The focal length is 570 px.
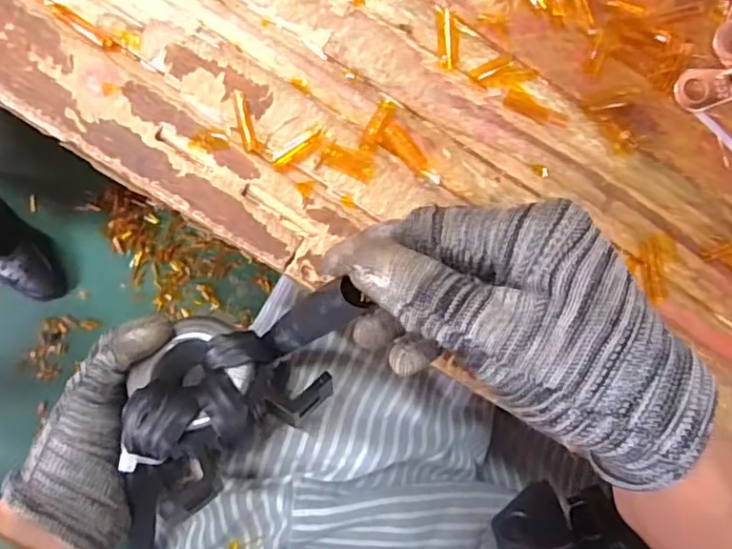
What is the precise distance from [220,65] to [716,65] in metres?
0.216

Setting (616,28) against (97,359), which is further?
(97,359)

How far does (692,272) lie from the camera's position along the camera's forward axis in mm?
243

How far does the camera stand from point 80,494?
0.943 ft

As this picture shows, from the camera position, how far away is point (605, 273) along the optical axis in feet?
0.550

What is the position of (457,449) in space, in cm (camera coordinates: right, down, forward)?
(6.0, 11.5, 37.4)

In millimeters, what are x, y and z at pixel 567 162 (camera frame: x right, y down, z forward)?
(87, -48, 244)

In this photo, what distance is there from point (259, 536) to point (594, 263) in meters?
0.275

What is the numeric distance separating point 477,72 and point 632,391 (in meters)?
0.149

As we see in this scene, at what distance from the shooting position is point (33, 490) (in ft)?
0.924

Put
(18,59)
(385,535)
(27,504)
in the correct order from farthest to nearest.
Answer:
(385,535) > (27,504) > (18,59)

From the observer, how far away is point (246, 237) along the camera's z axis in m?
0.234

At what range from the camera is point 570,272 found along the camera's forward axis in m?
0.167

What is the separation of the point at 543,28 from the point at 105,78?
18.5cm

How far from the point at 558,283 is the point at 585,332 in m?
0.016

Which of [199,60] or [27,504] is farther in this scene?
[27,504]

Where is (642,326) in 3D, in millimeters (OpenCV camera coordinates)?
(82, 15, 167)

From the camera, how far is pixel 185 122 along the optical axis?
23.7 cm

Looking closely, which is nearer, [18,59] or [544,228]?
[544,228]

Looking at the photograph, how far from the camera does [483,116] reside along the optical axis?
243 mm

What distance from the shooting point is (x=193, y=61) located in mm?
237

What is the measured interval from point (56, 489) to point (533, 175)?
0.268 meters

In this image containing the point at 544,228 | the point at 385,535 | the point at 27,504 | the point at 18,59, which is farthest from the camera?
the point at 385,535
